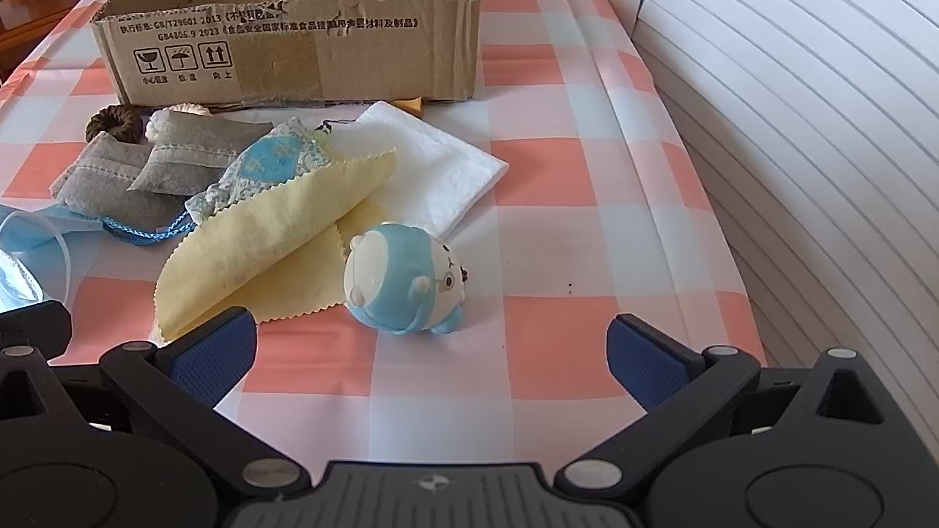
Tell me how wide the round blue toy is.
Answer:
51 millimetres
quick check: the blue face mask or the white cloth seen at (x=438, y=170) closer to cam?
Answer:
the blue face mask
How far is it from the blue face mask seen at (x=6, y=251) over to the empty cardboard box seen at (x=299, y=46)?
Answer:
207 millimetres
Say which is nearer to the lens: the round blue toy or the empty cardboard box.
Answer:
the round blue toy
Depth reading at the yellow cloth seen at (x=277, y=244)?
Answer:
241 millimetres
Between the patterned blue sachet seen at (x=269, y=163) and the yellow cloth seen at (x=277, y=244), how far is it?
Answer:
44 millimetres
